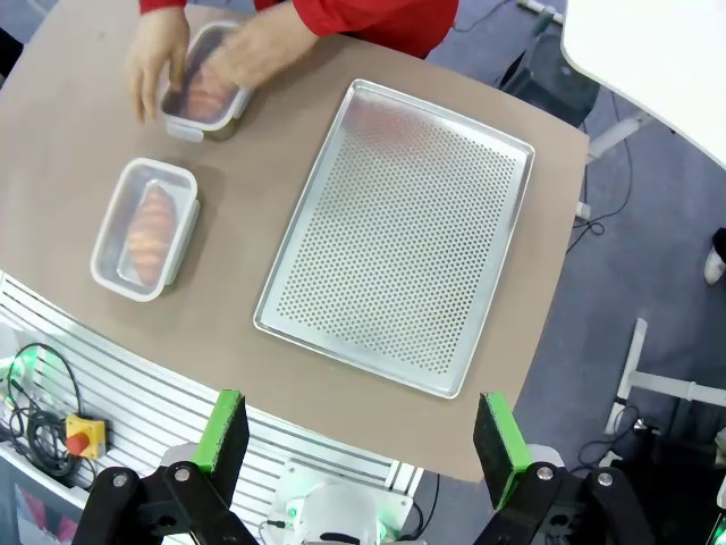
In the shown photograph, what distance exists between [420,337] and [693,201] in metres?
1.887

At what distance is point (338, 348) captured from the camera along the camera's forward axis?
567mm

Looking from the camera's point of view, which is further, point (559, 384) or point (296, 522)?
point (559, 384)

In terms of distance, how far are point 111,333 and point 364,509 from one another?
0.509 meters

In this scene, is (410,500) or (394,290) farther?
(410,500)

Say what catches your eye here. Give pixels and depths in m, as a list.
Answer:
- tray (397, 233): 0.581 m

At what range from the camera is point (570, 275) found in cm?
148.0

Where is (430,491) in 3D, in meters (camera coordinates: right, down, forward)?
(0.251, 0.797, 1.406)

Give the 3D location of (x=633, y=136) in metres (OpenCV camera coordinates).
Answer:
(1.257, -0.670, 1.547)

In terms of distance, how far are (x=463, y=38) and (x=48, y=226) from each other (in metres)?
1.713

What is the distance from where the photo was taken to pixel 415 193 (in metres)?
0.587

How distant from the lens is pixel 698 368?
1470mm

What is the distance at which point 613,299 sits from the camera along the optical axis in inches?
58.42

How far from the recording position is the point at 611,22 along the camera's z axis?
24.90 inches

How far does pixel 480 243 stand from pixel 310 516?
0.505 meters

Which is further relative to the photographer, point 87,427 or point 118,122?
point 87,427

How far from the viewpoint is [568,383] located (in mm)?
1460

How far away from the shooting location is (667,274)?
4.926ft
